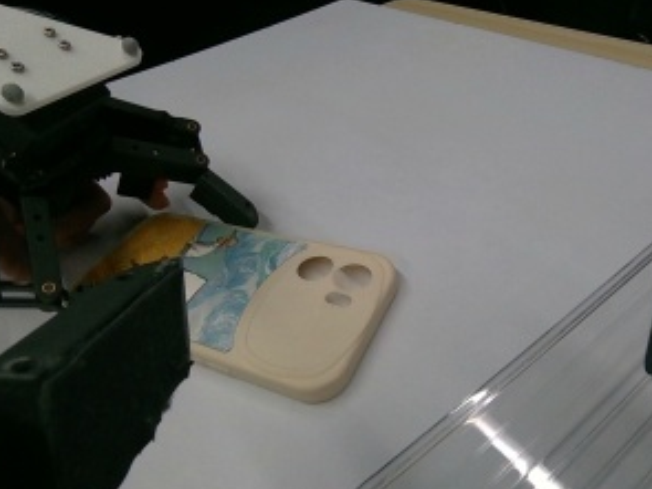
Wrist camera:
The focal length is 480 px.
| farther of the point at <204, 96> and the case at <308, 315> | the point at <204, 96> |
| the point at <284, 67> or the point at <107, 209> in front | the point at <107, 209> |
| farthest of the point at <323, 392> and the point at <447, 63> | the point at <447, 63> |
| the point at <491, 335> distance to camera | 20.0 cm |
